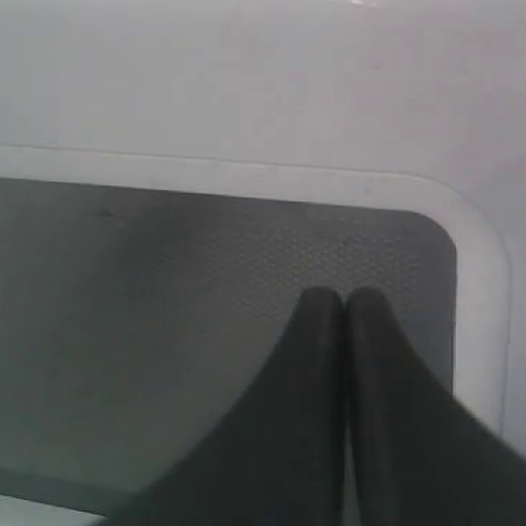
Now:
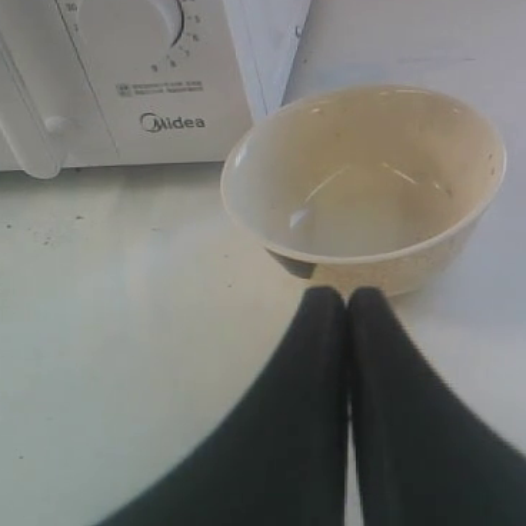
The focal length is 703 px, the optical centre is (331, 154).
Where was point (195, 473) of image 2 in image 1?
on the gripper
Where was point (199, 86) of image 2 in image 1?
out of view
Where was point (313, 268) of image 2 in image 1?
out of view
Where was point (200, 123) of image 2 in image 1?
out of view
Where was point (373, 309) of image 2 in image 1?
on the gripper
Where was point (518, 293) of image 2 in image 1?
out of view
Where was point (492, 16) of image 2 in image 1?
out of view
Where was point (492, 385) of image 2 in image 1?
out of view
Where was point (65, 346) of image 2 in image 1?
out of view
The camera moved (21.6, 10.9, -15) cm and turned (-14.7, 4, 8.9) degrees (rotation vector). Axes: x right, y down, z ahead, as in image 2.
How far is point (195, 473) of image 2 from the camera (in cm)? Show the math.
In image 1: it moves with the camera, so can't triangulate
Estimated depth ≈ 6.5 cm
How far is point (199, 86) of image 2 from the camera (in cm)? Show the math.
In image 1: out of view, so can't triangulate
Estimated depth ≈ 36.1 cm
